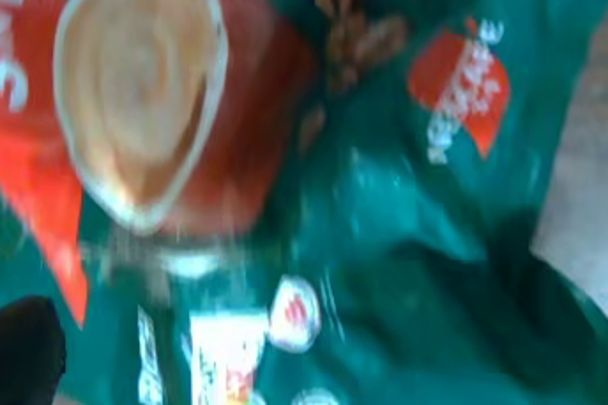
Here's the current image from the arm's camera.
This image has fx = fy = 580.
- TCP lateral offset to the green Nescafe bag at x=288, y=269: Left by 0.9cm.
- TCP approach offset of the green Nescafe bag at x=288, y=269: 2.9cm.
